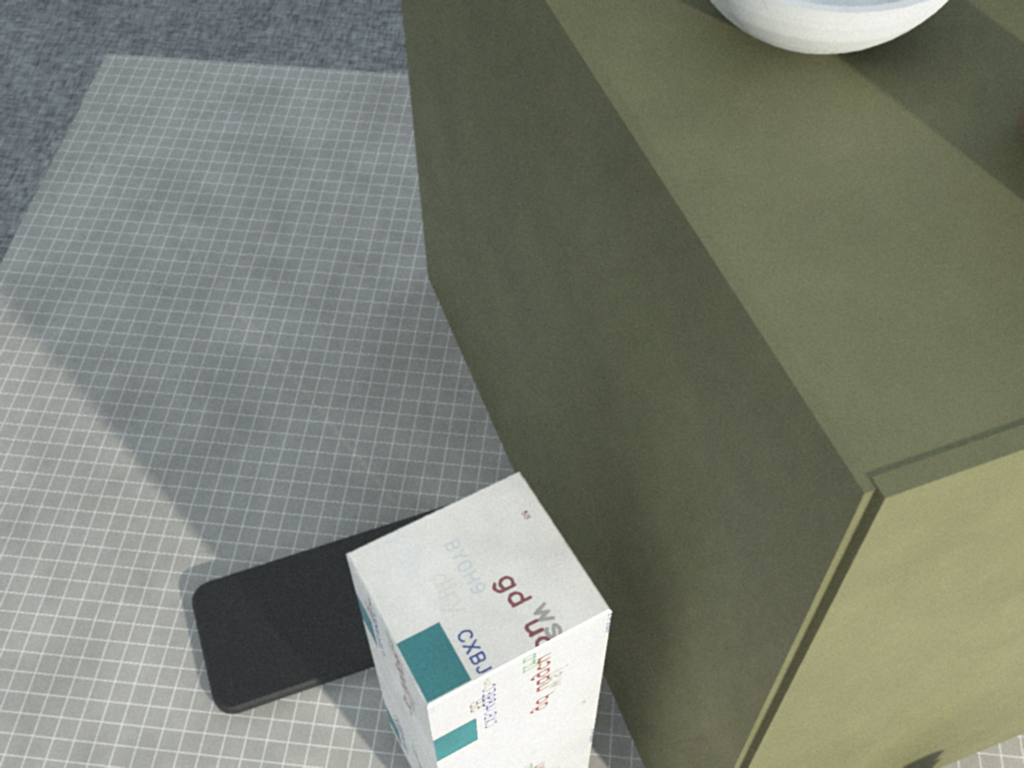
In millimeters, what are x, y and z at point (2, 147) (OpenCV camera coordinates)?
(-862, -400, 1931)

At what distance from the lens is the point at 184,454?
682 mm

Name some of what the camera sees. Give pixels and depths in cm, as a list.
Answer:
- box (484,634): 41.2 cm

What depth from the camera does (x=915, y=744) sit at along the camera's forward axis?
501 mm

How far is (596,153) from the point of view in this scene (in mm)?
373

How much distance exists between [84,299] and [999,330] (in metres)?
0.617

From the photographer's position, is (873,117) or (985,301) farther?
(873,117)

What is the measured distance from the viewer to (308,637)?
0.604 metres

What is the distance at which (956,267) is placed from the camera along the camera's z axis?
0.307 meters

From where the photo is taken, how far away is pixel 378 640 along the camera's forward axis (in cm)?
45.6

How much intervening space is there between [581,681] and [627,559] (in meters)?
0.056

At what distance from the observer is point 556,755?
51.9cm

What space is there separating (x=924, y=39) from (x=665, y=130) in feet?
0.315

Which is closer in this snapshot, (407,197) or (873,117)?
(873,117)

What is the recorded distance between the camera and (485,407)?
0.701 meters

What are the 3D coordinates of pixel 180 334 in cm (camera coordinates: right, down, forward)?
(-21.4, -3.2, 73.6)

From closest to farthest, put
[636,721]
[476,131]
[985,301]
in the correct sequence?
1. [985,301]
2. [476,131]
3. [636,721]

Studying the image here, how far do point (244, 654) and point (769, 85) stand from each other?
15.94 inches
